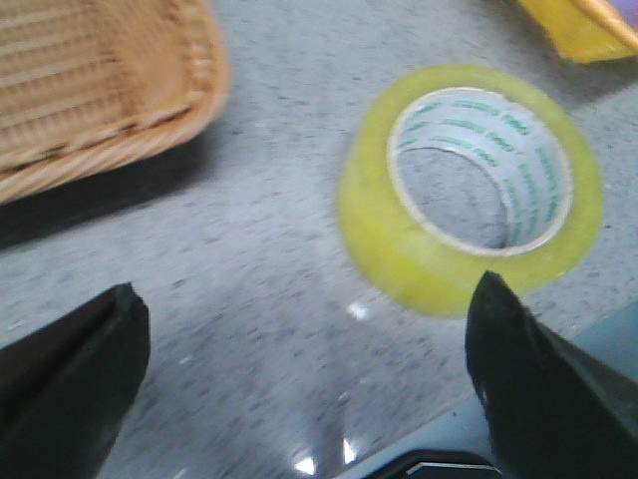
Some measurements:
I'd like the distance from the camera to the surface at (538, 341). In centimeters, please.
8.2 centimetres
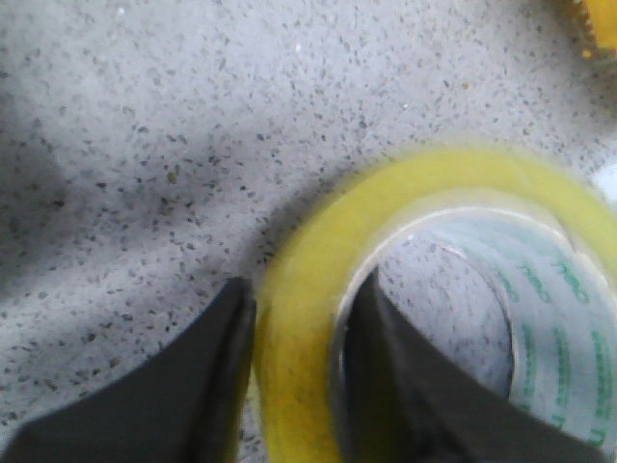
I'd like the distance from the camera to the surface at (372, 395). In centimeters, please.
9.1 centimetres
